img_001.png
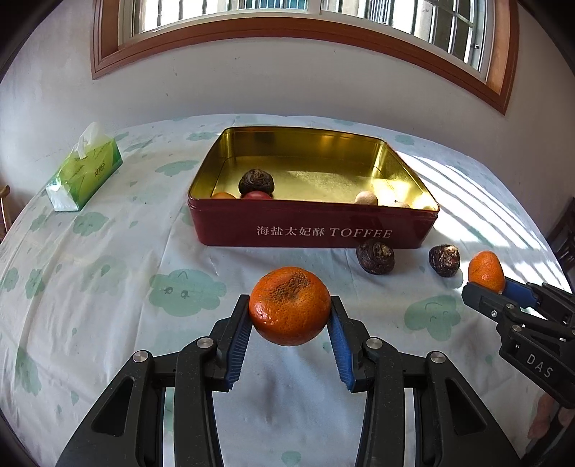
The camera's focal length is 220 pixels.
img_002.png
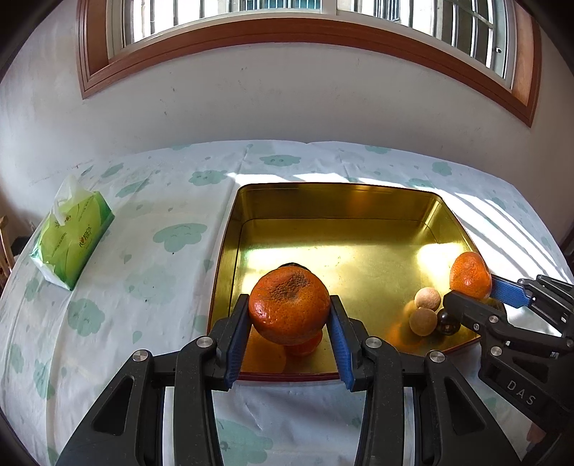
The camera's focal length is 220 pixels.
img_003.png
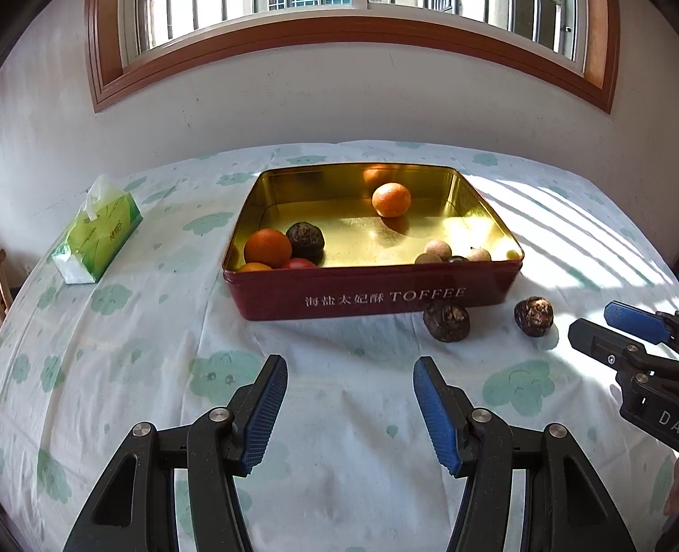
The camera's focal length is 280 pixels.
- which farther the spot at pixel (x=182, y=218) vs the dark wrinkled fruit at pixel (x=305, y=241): The spot at pixel (x=182, y=218).
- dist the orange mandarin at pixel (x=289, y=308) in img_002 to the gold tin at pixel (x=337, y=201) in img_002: 16.7 cm.
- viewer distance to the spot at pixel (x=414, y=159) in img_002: 38.4 cm.
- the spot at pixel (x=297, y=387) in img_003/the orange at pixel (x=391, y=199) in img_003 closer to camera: The spot at pixel (x=297, y=387) in img_003.
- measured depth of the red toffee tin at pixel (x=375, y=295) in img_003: 19.5 cm.
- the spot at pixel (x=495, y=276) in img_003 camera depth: 19.0 cm.
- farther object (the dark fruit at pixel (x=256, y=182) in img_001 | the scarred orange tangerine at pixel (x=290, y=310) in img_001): The dark fruit.
